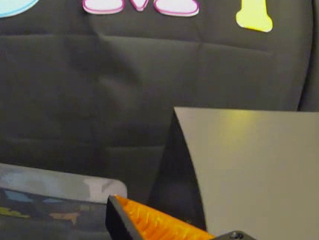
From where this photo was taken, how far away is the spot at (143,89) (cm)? 74.2 cm
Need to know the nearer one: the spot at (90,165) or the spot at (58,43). the spot at (58,43)
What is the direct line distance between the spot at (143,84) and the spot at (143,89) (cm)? 1.8 cm
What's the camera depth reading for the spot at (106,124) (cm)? 76.5 cm
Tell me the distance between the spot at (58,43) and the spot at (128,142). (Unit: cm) 42.7 cm
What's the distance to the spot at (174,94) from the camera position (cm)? 77.5 cm
